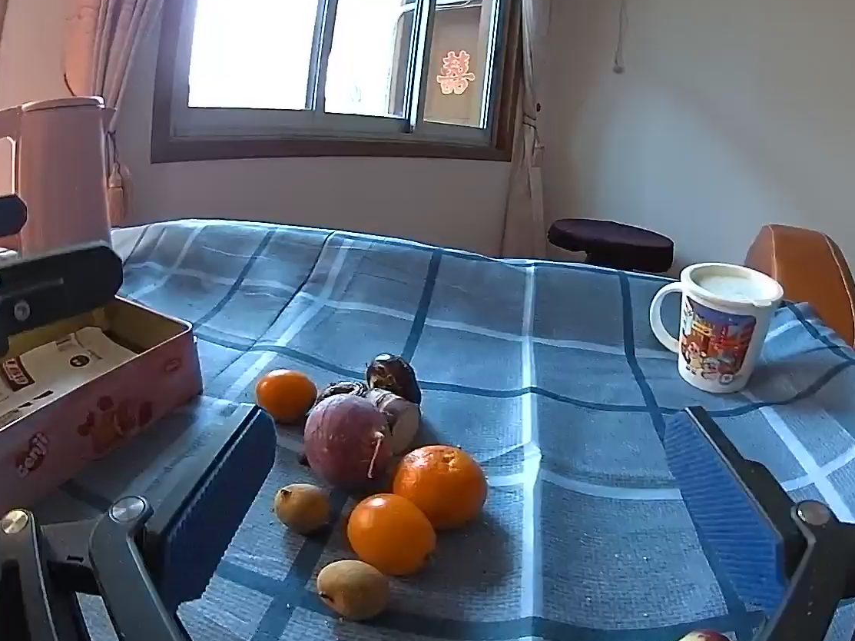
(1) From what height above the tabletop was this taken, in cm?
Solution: 18.6 cm
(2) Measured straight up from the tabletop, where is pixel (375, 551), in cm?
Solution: 1.7 cm
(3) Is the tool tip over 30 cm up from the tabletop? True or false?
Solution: false
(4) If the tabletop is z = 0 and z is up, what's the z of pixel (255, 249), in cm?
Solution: 3.4 cm
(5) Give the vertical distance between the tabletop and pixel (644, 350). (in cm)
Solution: 0.0 cm
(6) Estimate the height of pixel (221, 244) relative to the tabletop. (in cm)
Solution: 3.5 cm
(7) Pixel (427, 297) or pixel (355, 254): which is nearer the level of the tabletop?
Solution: pixel (427, 297)
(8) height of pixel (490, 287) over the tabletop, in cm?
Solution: 3.0 cm
